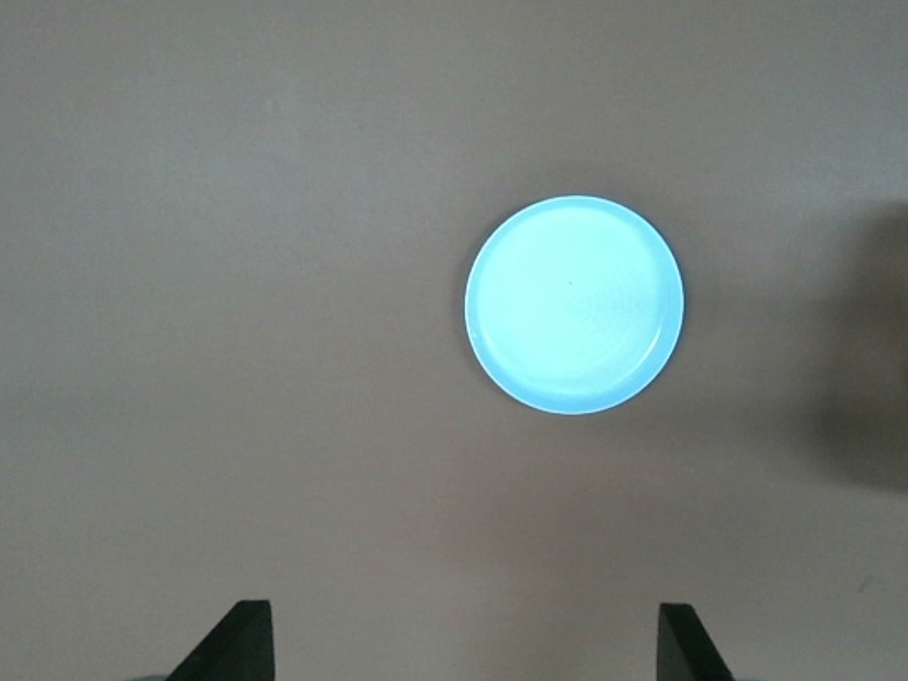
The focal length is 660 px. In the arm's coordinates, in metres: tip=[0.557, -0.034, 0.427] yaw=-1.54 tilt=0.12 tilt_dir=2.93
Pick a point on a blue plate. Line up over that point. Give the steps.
Blue plate: at (573, 285)
Spot straight below the gripper: (507, 367)
Gap right in the image ≈ 0.057 m
Gap up in the image ≈ 0.070 m
Image right, in the arm's axes = (cos(yaw), sin(yaw)) = (cos(-1.54), sin(-1.54)) = (0.031, -1.000)
Image up, in the arm's axes = (-sin(yaw), cos(yaw)) = (1.000, 0.031)
Move = gap right × image right + gap up × image up = 0.057 × (0.031, -1.000) + 0.070 × (1.000, 0.031) = (0.072, -0.055) m
Goal = tip + move = (0.557, -0.034) + (0.072, -0.055) = (0.629, -0.089) m
Length of the move = √(0.072² + (-0.055)²) = 0.091 m
Lined up to begin with (within 0.02 m)? 0.091 ≥ 0.02, so no
